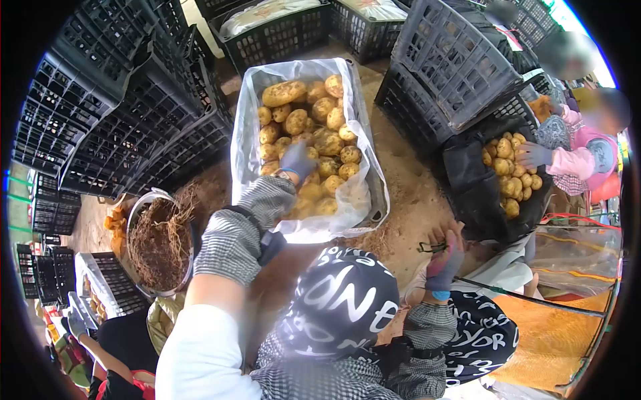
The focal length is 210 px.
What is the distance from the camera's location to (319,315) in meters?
0.22

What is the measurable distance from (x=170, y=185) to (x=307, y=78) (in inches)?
28.26

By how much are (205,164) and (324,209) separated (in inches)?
21.82

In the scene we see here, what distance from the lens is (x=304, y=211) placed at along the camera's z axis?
502 millimetres

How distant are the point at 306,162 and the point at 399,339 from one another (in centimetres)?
46.1

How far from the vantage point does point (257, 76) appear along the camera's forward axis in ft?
1.71

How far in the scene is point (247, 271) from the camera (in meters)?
0.26

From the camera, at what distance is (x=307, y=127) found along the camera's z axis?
65.3 cm

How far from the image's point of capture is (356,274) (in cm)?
22.1

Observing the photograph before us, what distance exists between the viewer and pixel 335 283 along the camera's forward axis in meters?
0.22

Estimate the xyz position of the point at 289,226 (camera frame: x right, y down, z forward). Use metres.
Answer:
(-0.076, 0.048, 0.447)

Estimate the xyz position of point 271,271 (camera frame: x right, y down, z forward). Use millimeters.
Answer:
(-197, 249, 716)

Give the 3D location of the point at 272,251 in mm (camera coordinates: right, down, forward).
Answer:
(-93, 85, 355)

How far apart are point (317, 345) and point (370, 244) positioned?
0.54 meters

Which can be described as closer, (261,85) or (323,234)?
(323,234)

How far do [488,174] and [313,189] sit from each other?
536 millimetres

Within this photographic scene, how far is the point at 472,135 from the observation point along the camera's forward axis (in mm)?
516

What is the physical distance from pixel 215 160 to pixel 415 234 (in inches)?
32.95

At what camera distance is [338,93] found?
0.56 metres
